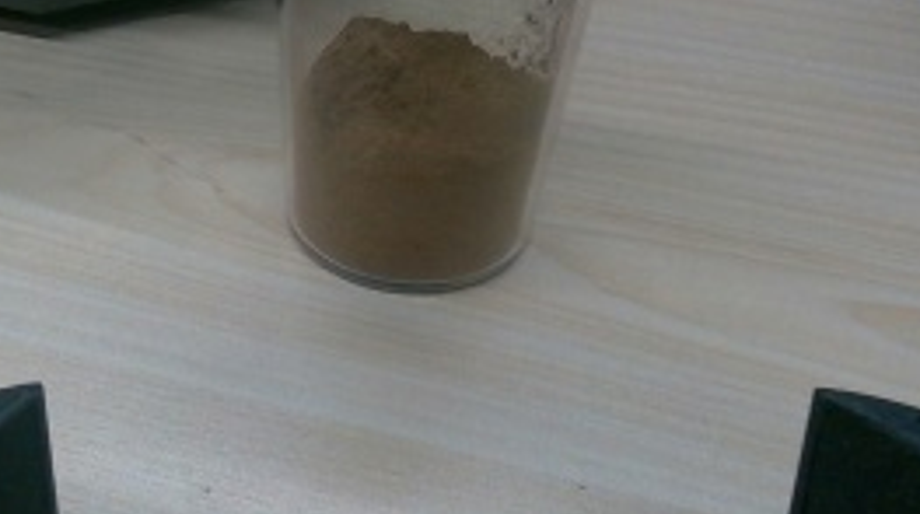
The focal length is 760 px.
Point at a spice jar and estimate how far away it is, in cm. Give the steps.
Location: (425, 127)
Endpoints: (288, 115), (550, 115)
Size in the image = 550 - 288 = 262 px
True size: about 5.4 cm
Distance = focal length * true size / size in the image = 760 * 5.4 / 262 = 15.7 cm
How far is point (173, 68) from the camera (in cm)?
23.9
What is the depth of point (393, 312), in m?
0.169
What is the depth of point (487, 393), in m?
0.154
